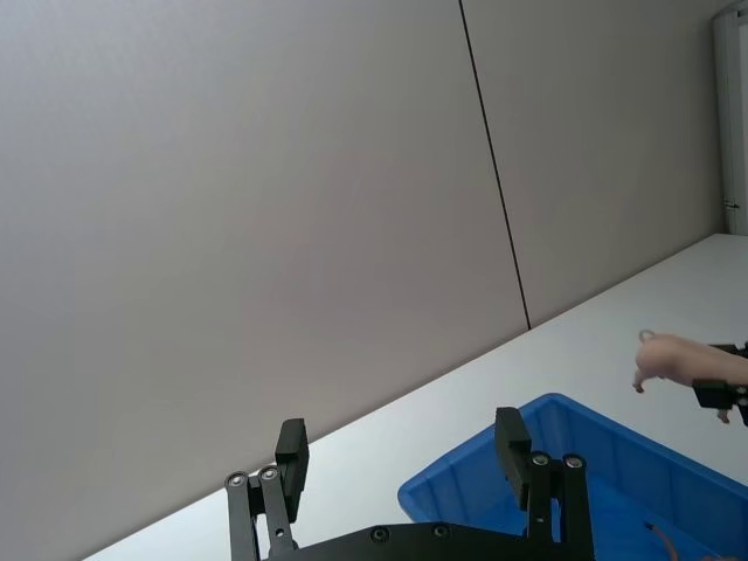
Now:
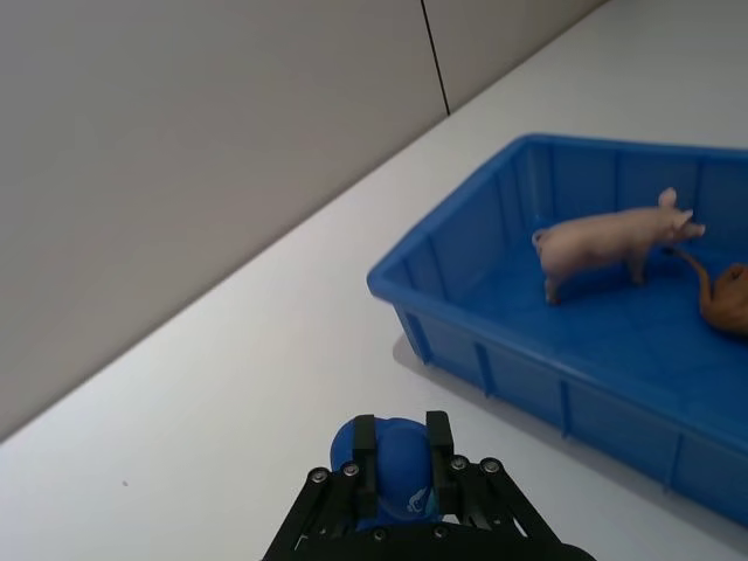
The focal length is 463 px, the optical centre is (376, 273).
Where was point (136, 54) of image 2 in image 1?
[293, 282]
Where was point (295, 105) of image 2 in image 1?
[396, 317]
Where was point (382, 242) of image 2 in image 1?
[438, 443]
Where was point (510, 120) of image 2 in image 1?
[577, 350]
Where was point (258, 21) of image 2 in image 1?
[379, 262]
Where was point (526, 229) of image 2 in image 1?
hidden
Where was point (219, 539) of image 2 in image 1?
out of view
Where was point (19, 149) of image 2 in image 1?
[210, 336]
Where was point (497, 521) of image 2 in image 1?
on the gripper
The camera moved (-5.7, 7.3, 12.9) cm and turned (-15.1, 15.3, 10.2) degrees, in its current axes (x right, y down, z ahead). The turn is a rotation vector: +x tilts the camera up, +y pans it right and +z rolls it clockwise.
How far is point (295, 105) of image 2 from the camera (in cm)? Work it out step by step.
In image 1: (396, 317)
Lens distortion: small
Without the rotation = (396, 317) rotated by (15.1, -15.3, -10.2) degrees = (267, 201)
Disparity in y = 201 − 105 = 96 px
Pixels from centre = 201 − 273 = -72 px
Depth = (focal length × move down − pixels from centre × move ahead) / disparity = (463 × 7.3 − (-72) × 12.9) / 96 = (3379.9 − (-928.8)) / 96 = 4308.7 / 96 = 44.9 cm
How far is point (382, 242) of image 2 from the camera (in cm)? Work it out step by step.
In image 1: (438, 443)
Lens distortion: small
Without the rotation = (438, 443) rotated by (15.1, -15.3, -10.2) degrees = (330, 311)
Disparity in y = 311 − 242 = 69 px
Pixels from centre = 311 − 273 = 38 px
Depth = (focal length × move down − pixels from centre × move ahead) / disparity = (463 × 7.3 − 38 × 12.9) / 69 = (3379.9 − 490.2) / 69 = 2889.7 / 69 = 41.9 cm
